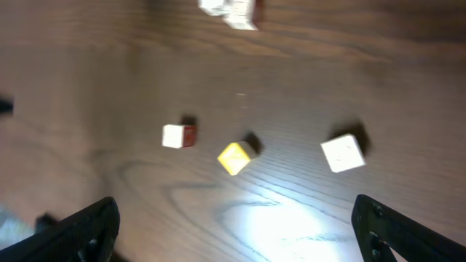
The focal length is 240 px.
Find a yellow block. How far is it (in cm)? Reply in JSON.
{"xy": [234, 158], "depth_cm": 28.1}
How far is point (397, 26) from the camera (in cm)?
23.1
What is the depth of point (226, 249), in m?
0.323
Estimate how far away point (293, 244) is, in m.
0.281
